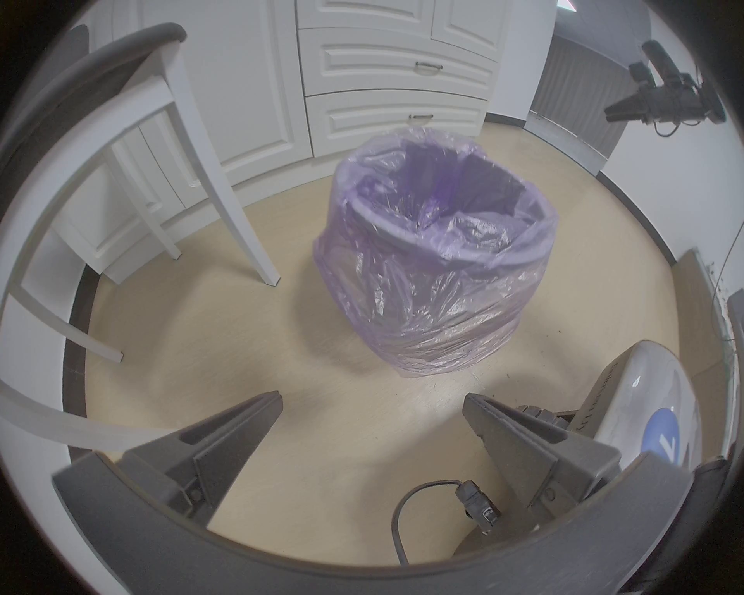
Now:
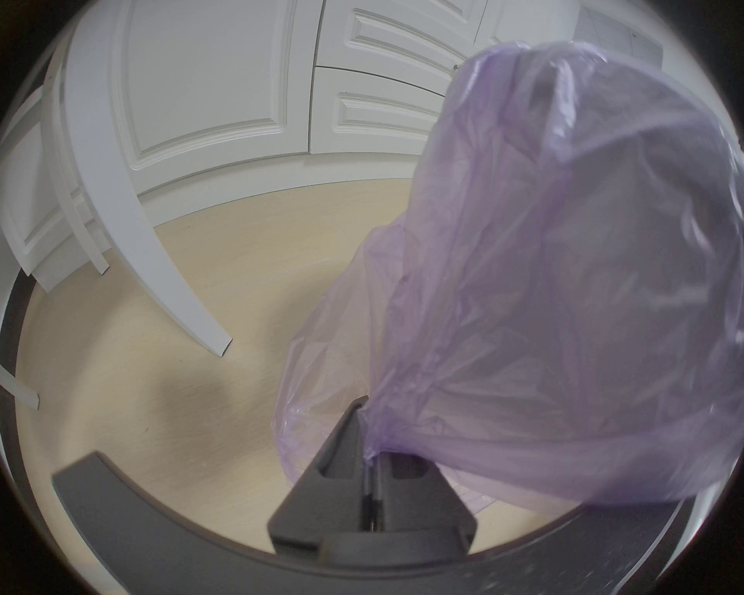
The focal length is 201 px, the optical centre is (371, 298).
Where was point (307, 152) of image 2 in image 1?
[312, 157]
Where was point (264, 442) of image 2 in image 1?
[299, 322]
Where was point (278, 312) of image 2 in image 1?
[305, 260]
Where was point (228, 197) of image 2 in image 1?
[261, 196]
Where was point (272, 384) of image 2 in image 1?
[304, 295]
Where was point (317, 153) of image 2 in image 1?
[319, 156]
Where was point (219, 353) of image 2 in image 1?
[274, 284]
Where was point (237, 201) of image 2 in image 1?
[269, 198]
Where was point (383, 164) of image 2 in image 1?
hidden
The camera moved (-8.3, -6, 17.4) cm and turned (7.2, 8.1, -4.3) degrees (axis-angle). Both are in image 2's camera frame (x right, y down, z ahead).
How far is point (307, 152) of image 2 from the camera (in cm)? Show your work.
In image 1: (312, 157)
Lens distortion: too large to triangulate
Depth ≈ 36.6 cm
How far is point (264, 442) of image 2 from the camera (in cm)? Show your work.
In image 1: (299, 322)
Lens distortion: too large to triangulate
Depth ≈ 15.0 cm
